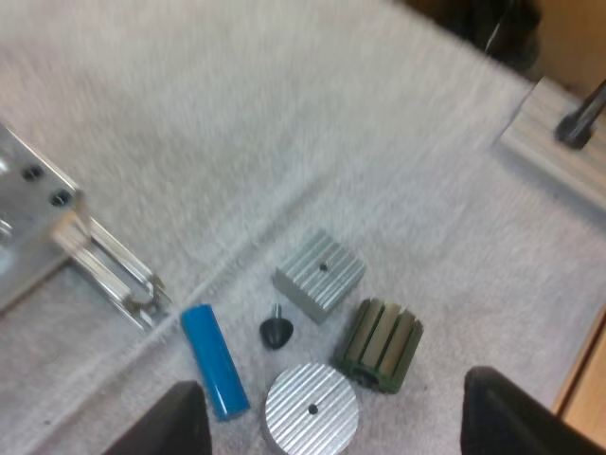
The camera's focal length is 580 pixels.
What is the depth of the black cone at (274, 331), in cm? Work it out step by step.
Real span ≈ 1.9 cm
Edge pixels: (264, 346), (284, 318)
Span in pixels = √((284 − 264)² + (346 − 318)²) = 34 px
Depth = focal length × real span ÷ span in pixels = 580 × 1.9 ÷ 34 = 32.4 cm
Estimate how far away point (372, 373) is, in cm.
31.2
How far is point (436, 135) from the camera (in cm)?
42.9
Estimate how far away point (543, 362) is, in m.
0.36
